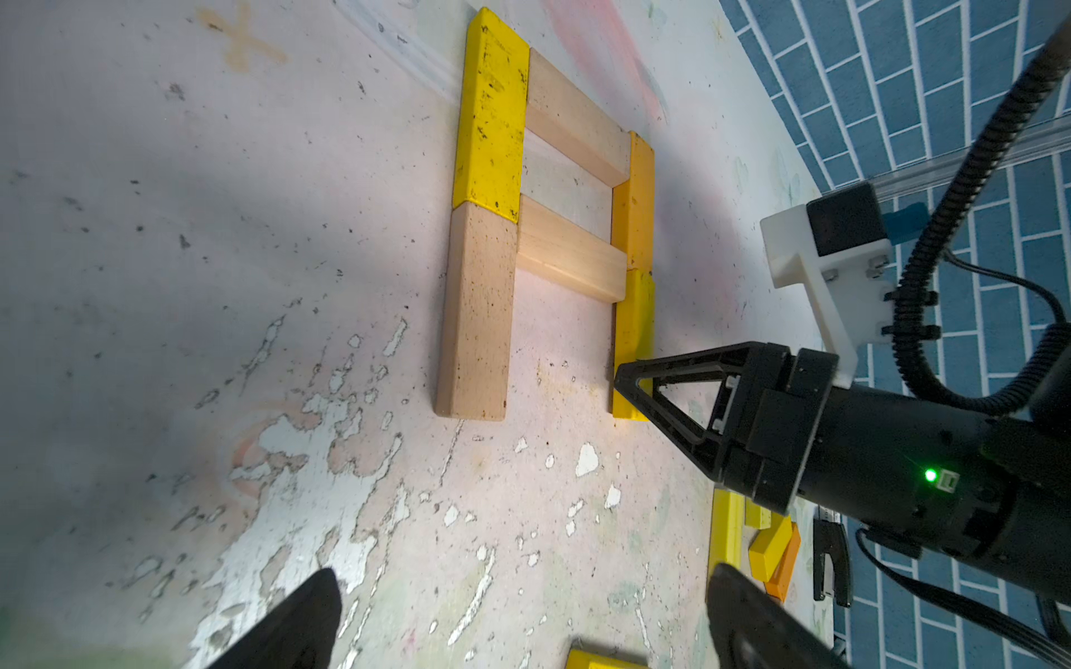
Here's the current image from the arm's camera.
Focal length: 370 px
- What would you say the width of the top tan plank is? Tell me briefly.
- Looks like 38 millimeters.
- Depth estimate for the top tan plank, please. Answer in a sentence.
- That's 214 millimeters.
